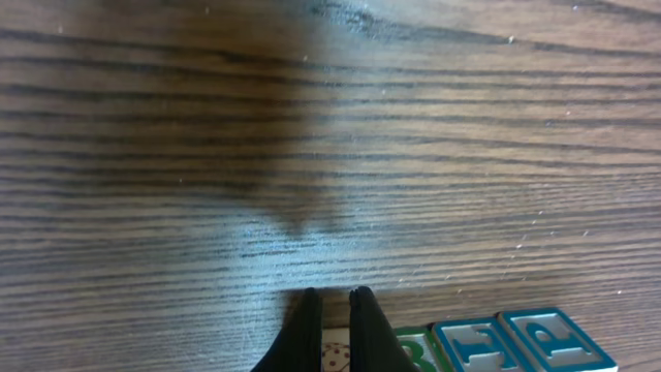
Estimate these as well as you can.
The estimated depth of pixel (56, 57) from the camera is 7.9 cm.
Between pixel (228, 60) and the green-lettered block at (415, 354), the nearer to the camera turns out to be pixel (228, 60).
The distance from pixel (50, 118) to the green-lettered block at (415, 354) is 13.7 cm.
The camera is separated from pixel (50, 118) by 8.4 cm.
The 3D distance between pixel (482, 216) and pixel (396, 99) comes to 5.5 cm.
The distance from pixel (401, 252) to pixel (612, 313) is 11.8 cm.
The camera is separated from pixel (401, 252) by 11.9 cm.
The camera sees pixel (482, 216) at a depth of 11.8 cm.
